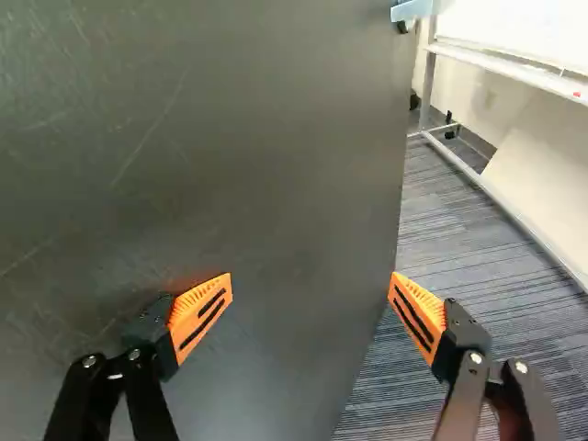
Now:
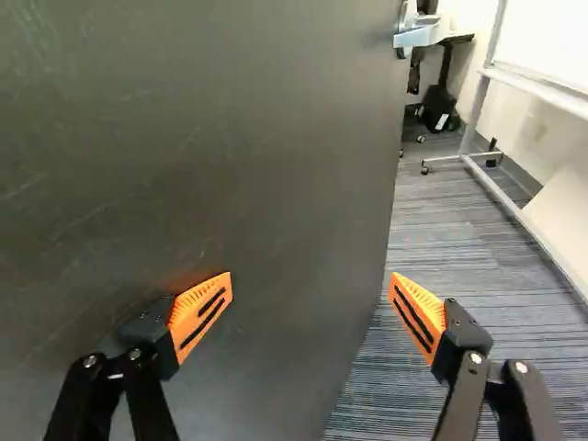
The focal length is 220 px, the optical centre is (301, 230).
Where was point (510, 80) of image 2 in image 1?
[454, 53]
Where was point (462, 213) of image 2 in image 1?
[427, 186]
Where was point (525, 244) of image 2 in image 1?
[487, 206]
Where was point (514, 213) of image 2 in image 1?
[475, 179]
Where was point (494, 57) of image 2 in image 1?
[436, 32]
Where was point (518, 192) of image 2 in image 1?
[476, 159]
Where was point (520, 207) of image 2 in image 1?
[479, 172]
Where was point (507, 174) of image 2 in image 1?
[465, 143]
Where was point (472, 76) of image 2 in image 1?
[421, 53]
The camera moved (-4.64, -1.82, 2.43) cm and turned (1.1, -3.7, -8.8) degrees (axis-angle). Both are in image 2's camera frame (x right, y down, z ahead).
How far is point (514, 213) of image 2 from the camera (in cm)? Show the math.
In image 1: (475, 179)
Lens distortion: small
Without the rotation = (475, 179) rotated by (-1.1, 3.7, 8.8) degrees = (505, 210)
Disparity in x = 505 - 514 = -9 px, too small to triangulate
Estimated depth ≈ 119.1 cm
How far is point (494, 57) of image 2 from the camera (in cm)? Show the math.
In image 1: (436, 32)
Lens distortion: too large to triangulate
Estimated depth ≈ 122.4 cm
